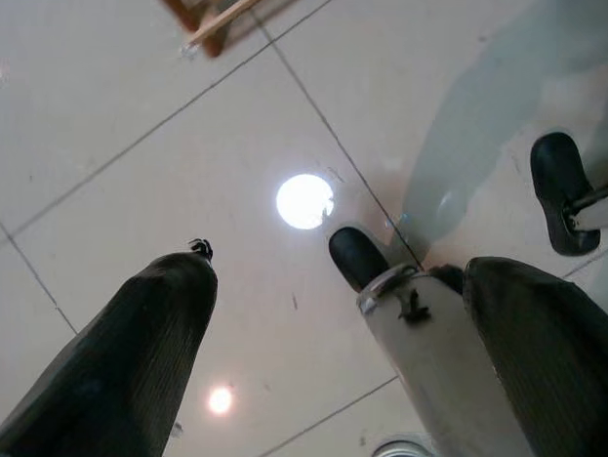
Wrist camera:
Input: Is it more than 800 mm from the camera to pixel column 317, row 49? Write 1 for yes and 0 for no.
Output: 0
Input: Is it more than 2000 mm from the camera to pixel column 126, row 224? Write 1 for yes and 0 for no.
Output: 0
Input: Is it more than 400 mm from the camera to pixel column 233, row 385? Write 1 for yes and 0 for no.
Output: 1
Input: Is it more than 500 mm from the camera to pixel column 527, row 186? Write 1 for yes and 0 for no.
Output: 1
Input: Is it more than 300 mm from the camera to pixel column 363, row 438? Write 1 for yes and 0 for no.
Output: 1
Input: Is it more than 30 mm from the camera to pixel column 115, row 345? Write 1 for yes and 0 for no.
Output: 1
